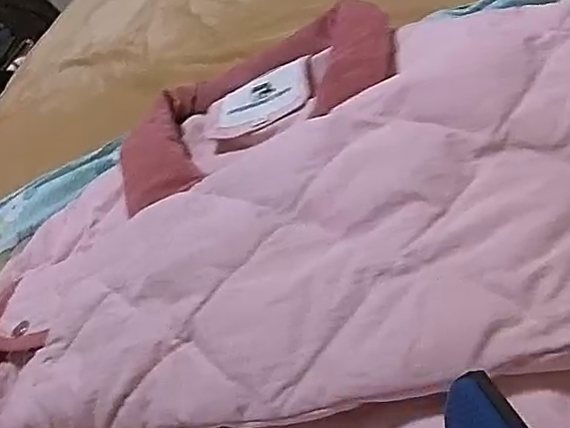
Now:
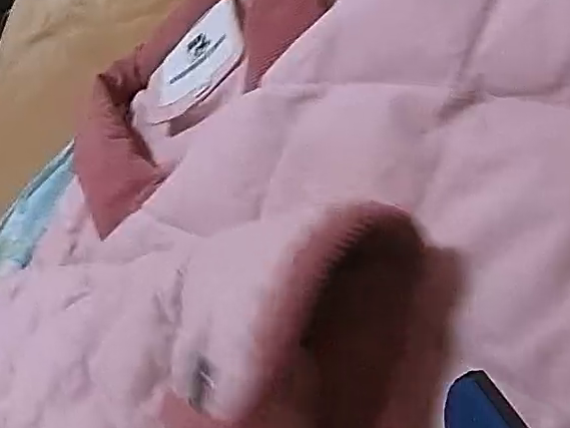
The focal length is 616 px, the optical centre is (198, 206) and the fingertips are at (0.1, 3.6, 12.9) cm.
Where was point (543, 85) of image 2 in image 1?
[549, 144]
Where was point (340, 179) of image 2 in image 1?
[389, 176]
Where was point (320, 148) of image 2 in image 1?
[374, 156]
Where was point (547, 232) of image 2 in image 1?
[540, 215]
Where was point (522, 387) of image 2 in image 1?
[512, 296]
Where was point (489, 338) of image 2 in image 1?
[492, 268]
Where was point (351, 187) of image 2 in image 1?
[400, 182]
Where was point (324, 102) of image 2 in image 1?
[383, 129]
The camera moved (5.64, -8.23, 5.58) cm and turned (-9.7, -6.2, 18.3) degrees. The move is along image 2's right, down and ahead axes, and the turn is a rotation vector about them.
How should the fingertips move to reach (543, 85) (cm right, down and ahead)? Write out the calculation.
Same point in image 1: (549, 144)
Lens distortion: too large to triangulate
Depth ≈ 15.4 cm
Right of the camera ≈ 9.9 cm
Down from the camera ≈ -3.5 cm
From the fingertips = (right, down, depth) − fingertips = (9.9, -3.5, 15.4) − (0.1, 3.6, 12.9) = (9.8, -7.1, 2.5) cm
Between the fingers? no
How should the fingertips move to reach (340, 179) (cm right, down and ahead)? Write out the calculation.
Same point in image 1: (389, 176)
Lens distortion: small
Corrected for the turn = (389, 176) rotated by (9.7, 6.2, -18.3) degrees = (433, -7)
Disparity in y = -7 − 179 = -186 px
Pixels from centre = -7 − 206 = -213 px
Depth = (focal length × move down − pixels from centre × move ahead) ÷ disparity = (616 × (-8.23) − (-213) × 5.58) ÷ (-186) = (-5069.68 − (-1188.54)) ÷ (-186) = -3881.14 ÷ (-186) = 20.9 cm
Right of the camera = (x − centre x) × depth ÷ focal length = (340 − 198) × 20.9 ÷ 616 = 4.8 cm
Down from the camera = (y − centre y) × depth ÷ focal length = (179 − 206) × 20.9 ÷ 616 = -0.9 cm
From the fingertips = (right, down, depth) − fingertips = (4.8, -0.9, 20.9) − (0.1, 3.6, 12.9) = (4.7, -4.5, 8.0) cm
Between the fingers? no
